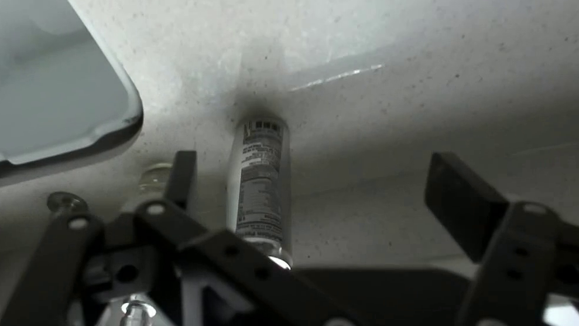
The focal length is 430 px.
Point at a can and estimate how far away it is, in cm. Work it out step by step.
Location: (261, 181)
Edge pixels: (226, 191), (289, 190)
Apparent size = sqrt((289 - 226)**2 + (191 - 190)**2) = 63 px
Physical size ~ 5.7 cm
Distance = focal length * physical size / apparent size = 430 * 5.7 / 63 = 38.9 cm
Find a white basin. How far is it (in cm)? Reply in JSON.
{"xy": [44, 99], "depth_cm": 58.7}
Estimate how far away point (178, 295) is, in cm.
10.2
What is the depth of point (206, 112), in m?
0.443
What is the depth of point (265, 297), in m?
0.076
